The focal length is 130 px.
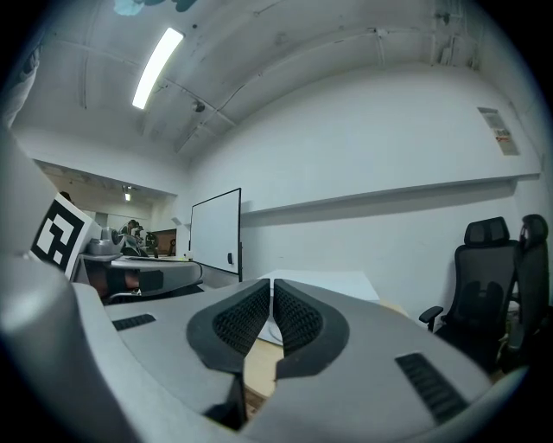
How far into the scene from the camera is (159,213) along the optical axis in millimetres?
3172

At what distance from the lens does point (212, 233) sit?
1.446m

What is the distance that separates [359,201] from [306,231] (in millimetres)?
513

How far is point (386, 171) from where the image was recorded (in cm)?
73.4

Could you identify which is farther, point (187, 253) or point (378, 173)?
point (187, 253)

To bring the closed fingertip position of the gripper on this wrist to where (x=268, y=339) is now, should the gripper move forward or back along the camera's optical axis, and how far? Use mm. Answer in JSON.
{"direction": "forward", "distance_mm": 278}

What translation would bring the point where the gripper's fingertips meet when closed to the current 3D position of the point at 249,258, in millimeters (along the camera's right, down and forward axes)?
(-308, 409, 1363)

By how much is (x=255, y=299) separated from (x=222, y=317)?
0.030 metres

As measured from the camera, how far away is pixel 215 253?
1.366 meters

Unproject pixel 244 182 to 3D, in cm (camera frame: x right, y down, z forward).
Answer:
(-38.2, -42.5, 149.5)

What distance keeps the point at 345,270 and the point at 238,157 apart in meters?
1.781

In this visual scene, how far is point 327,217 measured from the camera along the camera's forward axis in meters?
1.063

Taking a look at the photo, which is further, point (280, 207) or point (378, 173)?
point (280, 207)

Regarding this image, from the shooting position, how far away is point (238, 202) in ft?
4.170

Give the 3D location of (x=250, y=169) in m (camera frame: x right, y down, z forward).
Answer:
(-0.309, -0.587, 1.472)

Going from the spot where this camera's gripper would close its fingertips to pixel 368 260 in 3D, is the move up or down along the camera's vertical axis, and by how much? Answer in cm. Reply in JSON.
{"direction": "down", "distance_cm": 25.6}

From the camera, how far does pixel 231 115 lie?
1673mm

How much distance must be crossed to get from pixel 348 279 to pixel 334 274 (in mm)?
89

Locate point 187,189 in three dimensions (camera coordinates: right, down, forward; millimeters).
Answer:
(-1900, -620, 2464)

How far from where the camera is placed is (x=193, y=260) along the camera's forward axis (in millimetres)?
1647

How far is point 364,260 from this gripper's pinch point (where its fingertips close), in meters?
1.038

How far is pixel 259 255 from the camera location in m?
1.394

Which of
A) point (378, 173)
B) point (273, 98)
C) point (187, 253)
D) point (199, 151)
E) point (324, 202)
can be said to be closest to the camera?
point (378, 173)

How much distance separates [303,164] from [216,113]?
65.24 inches

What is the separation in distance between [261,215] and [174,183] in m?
2.325

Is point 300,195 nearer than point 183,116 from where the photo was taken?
Yes

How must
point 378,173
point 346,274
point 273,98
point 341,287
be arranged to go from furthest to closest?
point 273,98
point 378,173
point 346,274
point 341,287
